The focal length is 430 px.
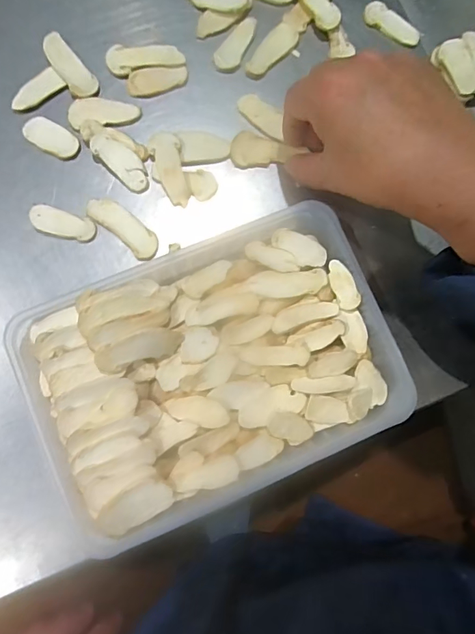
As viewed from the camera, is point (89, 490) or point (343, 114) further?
point (89, 490)

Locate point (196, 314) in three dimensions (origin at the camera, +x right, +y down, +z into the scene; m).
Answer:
(-0.027, -0.002, 0.290)

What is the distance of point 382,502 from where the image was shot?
389 millimetres

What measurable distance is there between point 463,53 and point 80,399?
0.39 meters

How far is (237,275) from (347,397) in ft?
0.36

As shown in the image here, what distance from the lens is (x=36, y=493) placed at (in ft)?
0.93

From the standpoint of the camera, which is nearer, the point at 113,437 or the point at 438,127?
the point at 438,127

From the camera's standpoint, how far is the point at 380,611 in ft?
0.68

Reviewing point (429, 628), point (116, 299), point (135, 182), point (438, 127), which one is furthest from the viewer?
point (135, 182)

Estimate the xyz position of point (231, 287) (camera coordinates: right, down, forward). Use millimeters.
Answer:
(-4, -21, 302)

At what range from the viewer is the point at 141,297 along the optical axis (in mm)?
285

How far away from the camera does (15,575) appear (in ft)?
0.89

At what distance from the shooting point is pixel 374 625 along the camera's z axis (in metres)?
0.20

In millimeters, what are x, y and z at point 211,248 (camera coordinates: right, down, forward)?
(-18, -48, 303)

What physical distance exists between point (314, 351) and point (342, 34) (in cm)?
25.6

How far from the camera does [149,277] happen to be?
0.29 metres

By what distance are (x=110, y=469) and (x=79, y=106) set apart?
25.7 centimetres

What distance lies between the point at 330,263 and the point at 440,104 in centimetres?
11.3

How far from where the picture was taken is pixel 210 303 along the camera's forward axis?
0.964ft

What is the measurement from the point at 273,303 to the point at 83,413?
0.14 metres

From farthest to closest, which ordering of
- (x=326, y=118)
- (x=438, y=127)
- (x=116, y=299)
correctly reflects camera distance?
(x=116, y=299)
(x=326, y=118)
(x=438, y=127)

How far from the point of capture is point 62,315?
0.933 feet

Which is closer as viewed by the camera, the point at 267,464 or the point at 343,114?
the point at 343,114
